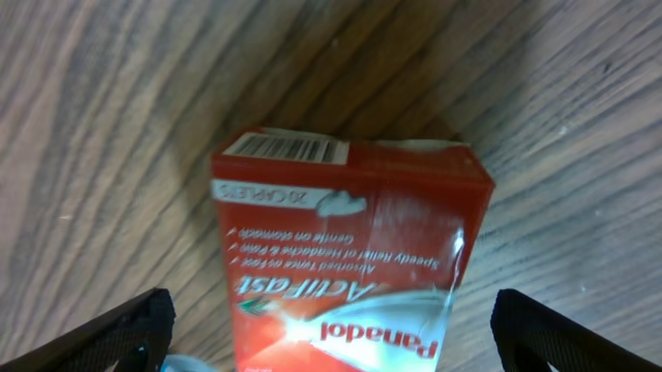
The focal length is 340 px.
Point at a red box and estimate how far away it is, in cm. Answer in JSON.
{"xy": [350, 216], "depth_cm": 8.5}
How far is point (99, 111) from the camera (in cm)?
11.2
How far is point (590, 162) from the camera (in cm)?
10.3
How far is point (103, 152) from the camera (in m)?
0.119
